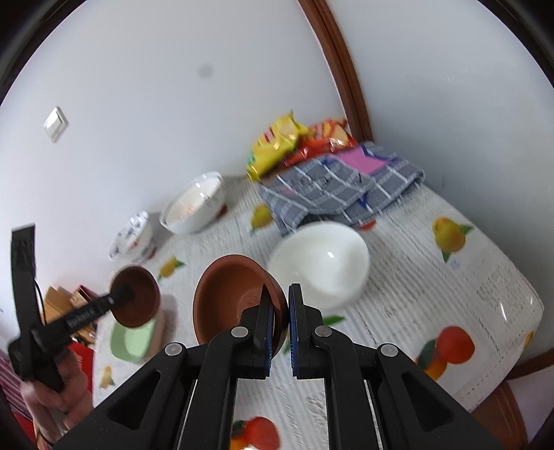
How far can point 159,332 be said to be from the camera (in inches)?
11.99

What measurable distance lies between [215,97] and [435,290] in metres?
0.62

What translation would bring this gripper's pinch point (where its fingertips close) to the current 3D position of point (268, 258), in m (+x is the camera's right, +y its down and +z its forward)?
(-0.022, 0.000, 0.223)

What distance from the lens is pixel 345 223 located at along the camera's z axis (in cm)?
31.5

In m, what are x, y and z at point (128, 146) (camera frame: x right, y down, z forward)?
(-0.430, -0.253, 0.447)

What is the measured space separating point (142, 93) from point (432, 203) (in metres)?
0.70

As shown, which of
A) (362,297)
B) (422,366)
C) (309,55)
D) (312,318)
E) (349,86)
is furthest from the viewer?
(349,86)

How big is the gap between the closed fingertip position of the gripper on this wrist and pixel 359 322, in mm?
151

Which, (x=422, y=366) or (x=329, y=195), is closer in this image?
(x=422, y=366)

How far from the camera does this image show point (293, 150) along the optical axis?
1.513 feet

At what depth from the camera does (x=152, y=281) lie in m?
0.19

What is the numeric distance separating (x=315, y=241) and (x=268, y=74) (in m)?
0.48

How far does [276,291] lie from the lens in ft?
0.33

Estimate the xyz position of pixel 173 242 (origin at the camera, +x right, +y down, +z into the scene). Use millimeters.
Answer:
(-282, 17, 508)

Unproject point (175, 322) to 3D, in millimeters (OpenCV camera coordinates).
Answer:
(-192, 157, 331)

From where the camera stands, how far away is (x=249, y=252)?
37.7 cm

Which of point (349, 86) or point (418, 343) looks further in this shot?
point (349, 86)

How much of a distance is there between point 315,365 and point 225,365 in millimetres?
30

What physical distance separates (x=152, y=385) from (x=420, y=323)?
0.839ft

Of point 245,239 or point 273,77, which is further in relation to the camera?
point 273,77

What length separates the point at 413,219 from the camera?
288mm

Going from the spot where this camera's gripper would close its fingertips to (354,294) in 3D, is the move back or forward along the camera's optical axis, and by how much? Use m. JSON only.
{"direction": "forward", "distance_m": 0.072}

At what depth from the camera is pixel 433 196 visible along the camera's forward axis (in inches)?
11.63

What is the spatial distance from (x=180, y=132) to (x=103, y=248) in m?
0.51

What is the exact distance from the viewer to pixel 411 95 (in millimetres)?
329

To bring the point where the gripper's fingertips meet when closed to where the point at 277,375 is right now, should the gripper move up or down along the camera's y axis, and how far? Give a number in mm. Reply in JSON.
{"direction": "down", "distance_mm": 133}

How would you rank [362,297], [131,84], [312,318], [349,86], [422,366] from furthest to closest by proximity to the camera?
[349,86] → [131,84] → [362,297] → [422,366] → [312,318]
